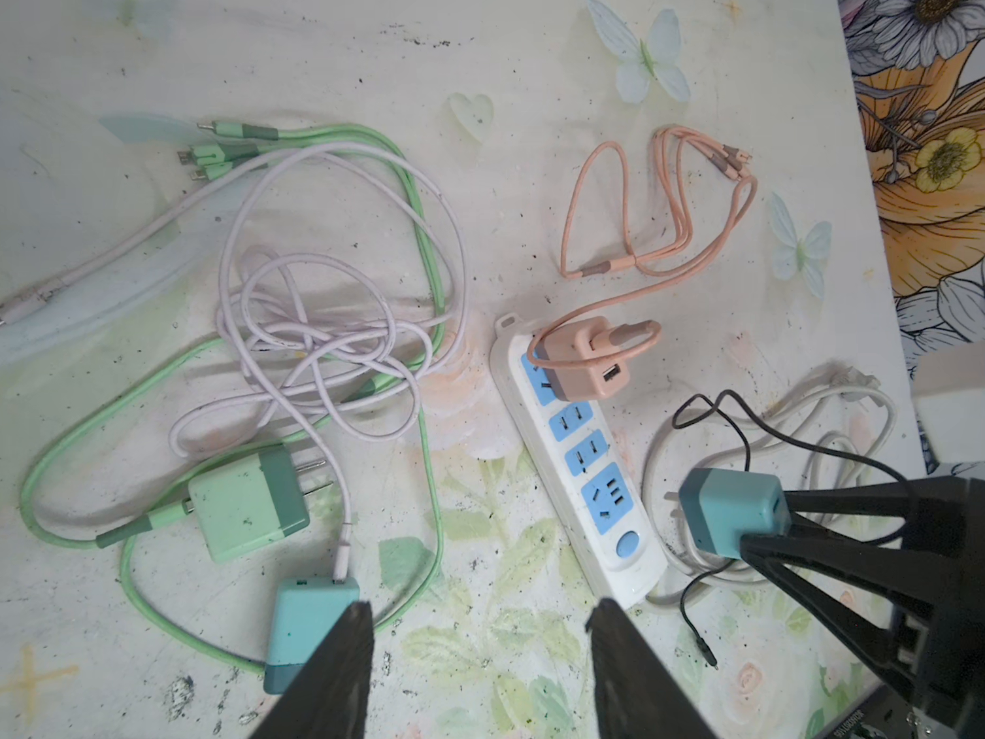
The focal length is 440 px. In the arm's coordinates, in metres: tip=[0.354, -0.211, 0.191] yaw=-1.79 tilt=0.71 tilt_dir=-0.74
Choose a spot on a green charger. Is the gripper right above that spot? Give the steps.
Green charger: at (245, 499)
Going straight down, the gripper lands at: (359, 511)
Offset right in the picture: about -0.057 m
Offset up in the picture: about 0.013 m
Picture right, in the arm's axes = (cos(yaw), sin(yaw)) = (cos(-1.79), sin(-1.79)) = (-0.217, -0.976)
Picture up, in the arm's axes = (-sin(yaw), cos(yaw)) = (0.976, -0.217)
Move = offset right * picture right + offset up * picture up = -0.057 * (-0.217, -0.976) + 0.013 * (0.976, -0.217) = (0.025, 0.053) m
New position = tip + move = (0.354, -0.211) + (0.025, 0.053) = (0.379, -0.158) m
Length of the move = sqrt(0.025^2 + 0.053^2) = 0.059 m
Lined up (within 0.02 m)? 0.059 >= 0.02, so no
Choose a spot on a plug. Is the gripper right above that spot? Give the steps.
Plug: at (585, 339)
Going straight down, the gripper lands at: (359, 511)
Offset right in the picture: about 0.107 m
Offset up in the picture: about 0.089 m
Picture right, in the arm's axes = (cos(yaw), sin(yaw)) = (cos(-1.79), sin(-1.79)) = (-0.217, -0.976)
Picture up, in the arm's axes = (-sin(yaw), cos(yaw)) = (0.976, -0.217)
Move = offset right * picture right + offset up * picture up = 0.107 * (-0.217, -0.976) + 0.089 * (0.976, -0.217) = (0.064, -0.124) m
New position = tip + move = (0.354, -0.211) + (0.064, -0.124) = (0.418, -0.335) m
Length of the move = sqrt(0.064^2 + (-0.124)^2) = 0.140 m
Lined up (within 0.02 m)? 0.140 >= 0.02, so no
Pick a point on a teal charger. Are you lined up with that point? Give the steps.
Teal charger: at (733, 502)
Going straight down, the gripper lands at: (359, 511)
Offset right in the picture: about 0.170 m
Offset up in the picture: about 0.008 m
Picture right, in the arm's axes = (cos(yaw), sin(yaw)) = (cos(-1.79), sin(-1.79)) = (-0.217, -0.976)
Picture up, in the arm's axes = (-sin(yaw), cos(yaw)) = (0.976, -0.217)
Move = offset right * picture right + offset up * picture up = 0.170 * (-0.217, -0.976) + 0.008 * (0.976, -0.217) = (-0.029, -0.168) m
New position = tip + move = (0.354, -0.211) + (-0.029, -0.168) = (0.325, -0.379) m
Length of the move = sqrt((-0.029)^2 + (-0.168)^2) = 0.170 m
Lined up (within 0.02 m)? 0.170 >= 0.02, so no
